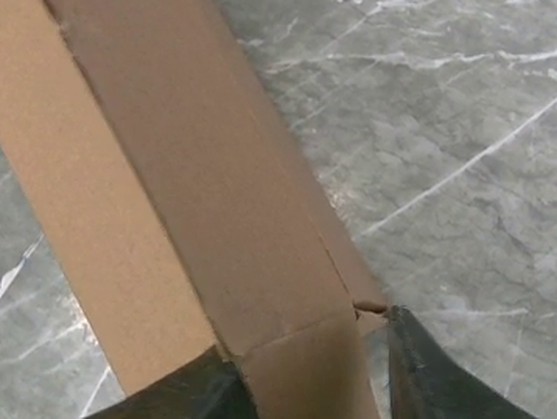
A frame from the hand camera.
<question>Tell me how far into the scene pixel (273,385) sits, measured from the camera.</question>
<answer>133 millimeters</answer>
<question>Which is the more faraway one, pixel (103,209) or pixel (39,382)?</question>
<answer>pixel (39,382)</answer>
<question>distance from camera to pixel (525,399)?</question>
<answer>306 millimeters</answer>
<question>Say the depth of pixel (381,175).</question>
<answer>343 millimeters</answer>
<question>What's the range from the camera to pixel (391,190)?</question>
<answer>340 millimeters</answer>
<question>What depth would a depth sensor at the camera report for pixel (39,161)?</question>
<answer>173 millimeters</answer>
<question>I need the actual distance from pixel (525,399) to pixel (39,382), not the on-screen one.</question>
<answer>271 millimeters</answer>
